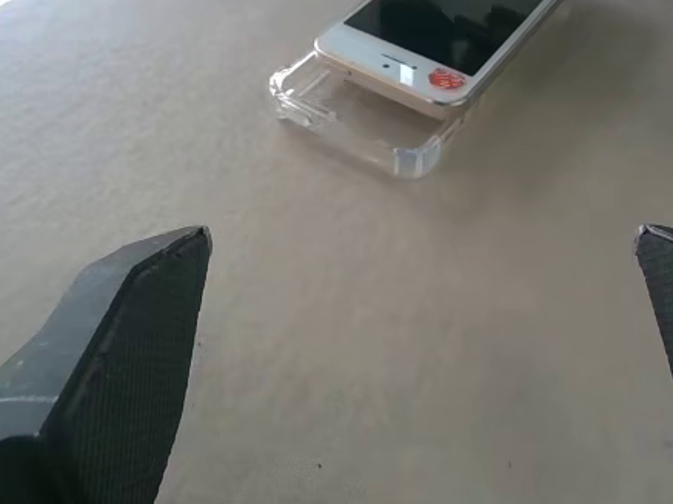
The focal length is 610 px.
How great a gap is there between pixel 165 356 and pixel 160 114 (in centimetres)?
13.3

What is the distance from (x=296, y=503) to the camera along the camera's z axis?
12.6 cm

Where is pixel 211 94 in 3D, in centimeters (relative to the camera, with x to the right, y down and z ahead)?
(-4.2, -5.3, 20.5)

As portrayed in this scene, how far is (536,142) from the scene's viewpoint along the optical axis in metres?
0.19

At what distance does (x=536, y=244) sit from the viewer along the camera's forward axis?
6.38 inches

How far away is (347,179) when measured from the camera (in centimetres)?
18.0

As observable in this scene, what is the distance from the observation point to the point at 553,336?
14.5 centimetres

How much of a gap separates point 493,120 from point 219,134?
0.290ft

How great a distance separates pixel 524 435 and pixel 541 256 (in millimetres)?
50

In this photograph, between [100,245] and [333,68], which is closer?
[100,245]

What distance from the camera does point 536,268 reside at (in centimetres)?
15.7

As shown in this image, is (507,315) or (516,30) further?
(516,30)

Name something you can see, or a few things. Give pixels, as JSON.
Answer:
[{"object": "clear plastic phone case", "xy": [354, 124]}]

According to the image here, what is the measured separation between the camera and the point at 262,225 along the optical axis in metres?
0.17

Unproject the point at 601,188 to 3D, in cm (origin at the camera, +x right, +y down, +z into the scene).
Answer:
(7.7, -1.8, 17.3)

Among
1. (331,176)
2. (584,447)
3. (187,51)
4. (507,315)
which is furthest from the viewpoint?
(187,51)

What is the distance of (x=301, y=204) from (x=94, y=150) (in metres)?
0.07

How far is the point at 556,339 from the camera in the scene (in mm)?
144
